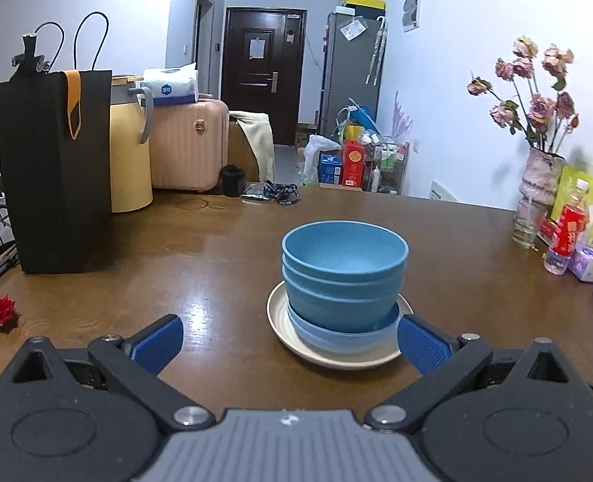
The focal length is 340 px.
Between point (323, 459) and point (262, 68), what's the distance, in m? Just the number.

5.39

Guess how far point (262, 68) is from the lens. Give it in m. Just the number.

4.70

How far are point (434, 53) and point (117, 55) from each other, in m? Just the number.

2.67

